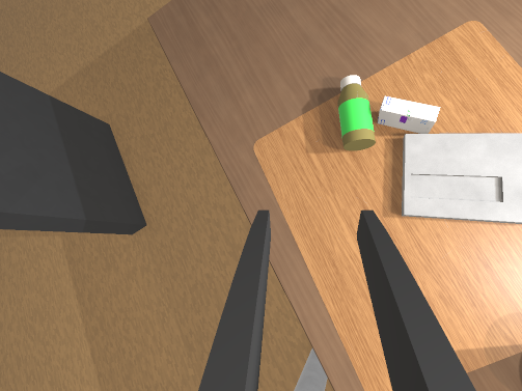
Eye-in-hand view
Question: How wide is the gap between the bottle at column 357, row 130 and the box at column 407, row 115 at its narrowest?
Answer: 0.01m

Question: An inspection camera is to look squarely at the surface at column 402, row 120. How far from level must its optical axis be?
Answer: 0°

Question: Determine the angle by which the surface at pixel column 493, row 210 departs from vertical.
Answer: 90°

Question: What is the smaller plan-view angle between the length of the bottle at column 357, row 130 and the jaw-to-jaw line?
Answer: 85°

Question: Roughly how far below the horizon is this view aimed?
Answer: 68°

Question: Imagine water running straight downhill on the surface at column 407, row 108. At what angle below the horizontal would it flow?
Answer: 0°

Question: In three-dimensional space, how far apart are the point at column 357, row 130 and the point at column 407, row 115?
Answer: 0.07m

